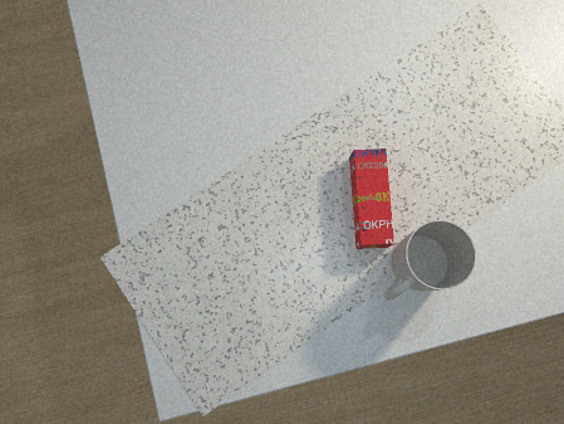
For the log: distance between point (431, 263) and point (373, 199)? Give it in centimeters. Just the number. 11.8
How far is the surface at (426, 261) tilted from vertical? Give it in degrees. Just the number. 90
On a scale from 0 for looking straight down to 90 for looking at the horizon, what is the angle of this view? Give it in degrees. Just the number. 11
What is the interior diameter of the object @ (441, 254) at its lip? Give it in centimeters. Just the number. 7.9
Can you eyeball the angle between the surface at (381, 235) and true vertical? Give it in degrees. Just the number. 90
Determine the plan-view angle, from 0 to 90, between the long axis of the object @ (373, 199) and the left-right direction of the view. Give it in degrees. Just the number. 87
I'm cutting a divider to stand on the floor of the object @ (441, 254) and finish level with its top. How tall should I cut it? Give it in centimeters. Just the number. 9.3
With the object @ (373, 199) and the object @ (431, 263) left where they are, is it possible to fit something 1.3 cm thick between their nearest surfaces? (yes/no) No
